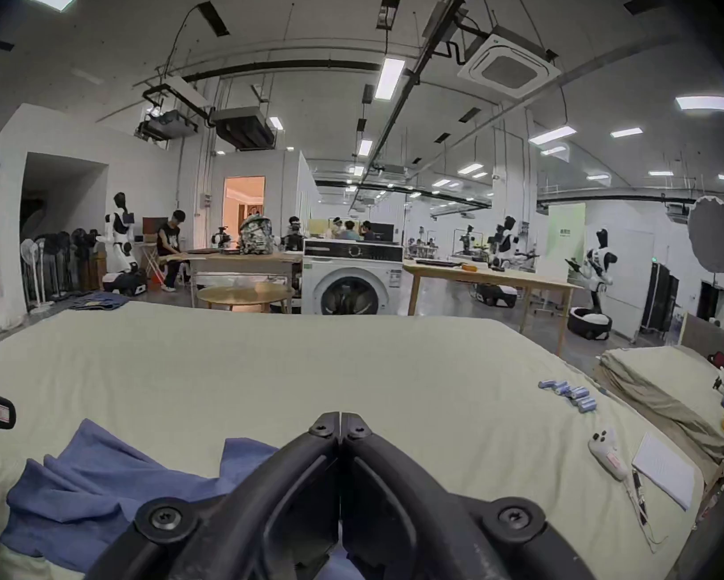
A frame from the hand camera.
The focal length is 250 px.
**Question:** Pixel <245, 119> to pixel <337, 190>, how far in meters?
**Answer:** 4.22 meters

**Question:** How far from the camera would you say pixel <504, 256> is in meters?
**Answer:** 3.91 meters

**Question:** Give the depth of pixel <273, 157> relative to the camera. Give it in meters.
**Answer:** 5.60 meters

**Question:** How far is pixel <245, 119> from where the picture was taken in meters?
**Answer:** 4.04 meters

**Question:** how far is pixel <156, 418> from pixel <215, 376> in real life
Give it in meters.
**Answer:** 0.18 meters

